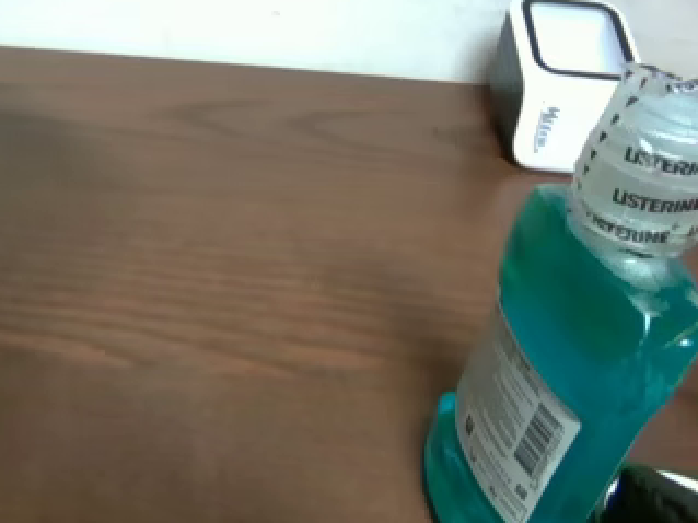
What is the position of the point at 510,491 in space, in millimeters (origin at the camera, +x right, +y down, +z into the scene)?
(50, 73, 235)

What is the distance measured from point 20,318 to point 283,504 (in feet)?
0.499

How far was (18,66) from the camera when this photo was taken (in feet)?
1.704

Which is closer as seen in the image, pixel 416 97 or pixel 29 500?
pixel 29 500

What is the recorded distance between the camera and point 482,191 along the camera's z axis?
482mm

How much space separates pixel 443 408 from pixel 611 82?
293 mm

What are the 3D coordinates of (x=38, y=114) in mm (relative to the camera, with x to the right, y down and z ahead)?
(-215, -102, 467)

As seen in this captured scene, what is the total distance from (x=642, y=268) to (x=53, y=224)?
11.95 inches

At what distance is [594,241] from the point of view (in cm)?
19.2

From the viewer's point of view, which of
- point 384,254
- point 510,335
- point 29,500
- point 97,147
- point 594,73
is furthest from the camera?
point 594,73

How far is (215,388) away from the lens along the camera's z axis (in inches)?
12.16

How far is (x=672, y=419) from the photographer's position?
13.66 inches

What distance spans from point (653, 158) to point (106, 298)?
255 mm

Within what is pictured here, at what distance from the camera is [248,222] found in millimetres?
409

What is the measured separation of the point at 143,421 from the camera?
0.288m

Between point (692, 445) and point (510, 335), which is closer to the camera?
point (510, 335)

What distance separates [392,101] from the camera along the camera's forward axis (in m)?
0.568

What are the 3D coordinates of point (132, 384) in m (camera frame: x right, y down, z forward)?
(-0.095, 0.054, 0.302)

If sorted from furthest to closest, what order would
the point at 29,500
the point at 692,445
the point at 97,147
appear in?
the point at 97,147 > the point at 692,445 > the point at 29,500

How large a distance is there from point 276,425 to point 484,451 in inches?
3.67

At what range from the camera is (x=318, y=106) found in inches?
21.33

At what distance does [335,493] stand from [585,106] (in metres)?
0.323

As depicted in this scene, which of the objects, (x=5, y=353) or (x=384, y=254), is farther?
(x=384, y=254)
